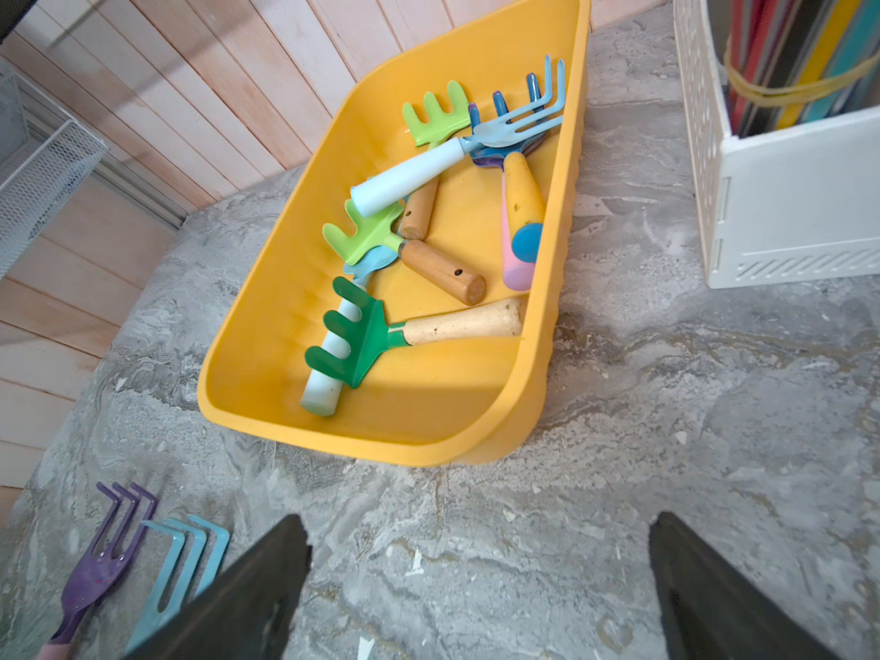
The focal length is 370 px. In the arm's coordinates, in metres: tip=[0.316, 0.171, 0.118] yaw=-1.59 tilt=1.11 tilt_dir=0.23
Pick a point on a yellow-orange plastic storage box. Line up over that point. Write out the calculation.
Yellow-orange plastic storage box: at (445, 402)
Going straight down, the gripper lands at: (582, 561)
Gap right in the image ≈ -0.078 m
Gap up in the image ≈ 0.086 m
Image right, in the arm's axes = (cos(yaw), sin(yaw)) = (cos(-1.59), sin(-1.59)) = (-0.019, -1.000)
Image up, in the arm's axes = (-sin(yaw), cos(yaw)) = (1.000, -0.019)
Move = gap right × image right + gap up × image up = -0.078 × (-0.019, -1.000) + 0.086 × (1.000, -0.019) = (0.087, 0.076) m
New position = tip + move = (0.316, 0.171) + (0.087, 0.076) = (0.403, 0.247) m
Distance to move = √(0.087² + 0.076²) = 0.116 m
Lined up already (within 0.02 m)? 0.116 ≥ 0.02, so no
